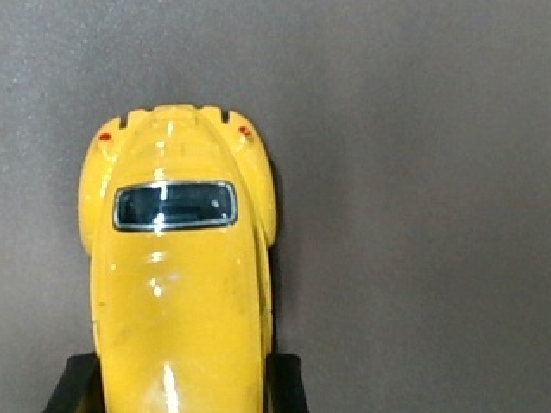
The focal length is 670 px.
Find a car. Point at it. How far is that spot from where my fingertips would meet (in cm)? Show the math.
Where the fingertips would meet: pixel (184, 386), depth ≈ 16.4 cm
Car: pixel (177, 184), depth ≈ 15.0 cm
Forward = object depth - fingertip depth = 15.0 - 16.4 = -1.4 cm
Right of the fingertips ≈ -0.1 cm
Down from the fingertips ≈ -5.1 cm
Total distance = √(forward² + right² + down²) = √((-1.4)² + (-0.1)² + (-5.1)²) = 5.3 cm
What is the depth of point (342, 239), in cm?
17.8
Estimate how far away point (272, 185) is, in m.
0.16
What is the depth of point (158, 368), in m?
0.15
